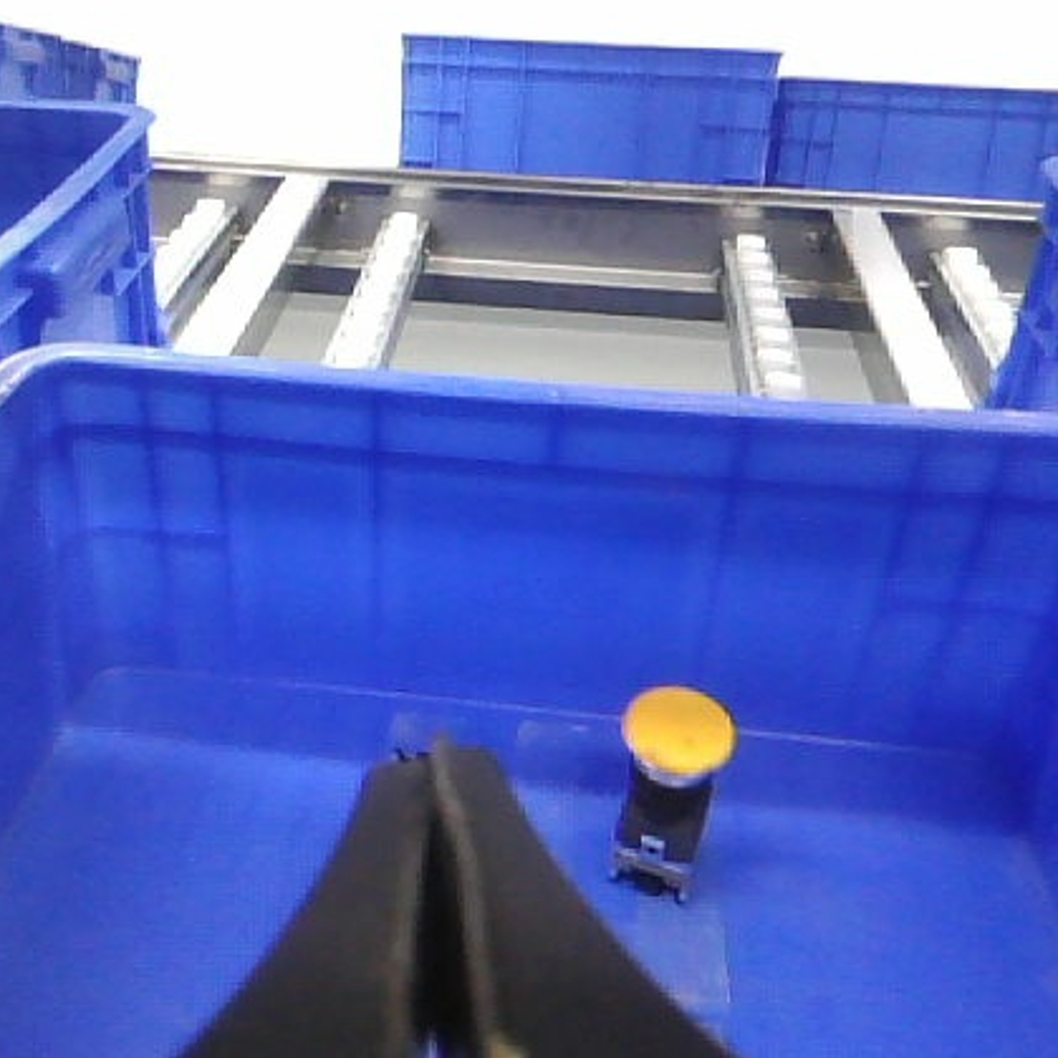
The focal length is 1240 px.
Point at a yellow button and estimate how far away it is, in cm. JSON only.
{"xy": [677, 728], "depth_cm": 43.8}
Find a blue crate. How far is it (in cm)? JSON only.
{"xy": [493, 107], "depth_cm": 146.9}
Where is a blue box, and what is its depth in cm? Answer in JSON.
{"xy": [852, 135], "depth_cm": 173.5}
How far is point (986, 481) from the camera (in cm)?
46.2
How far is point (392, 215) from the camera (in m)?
1.13
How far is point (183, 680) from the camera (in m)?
0.57
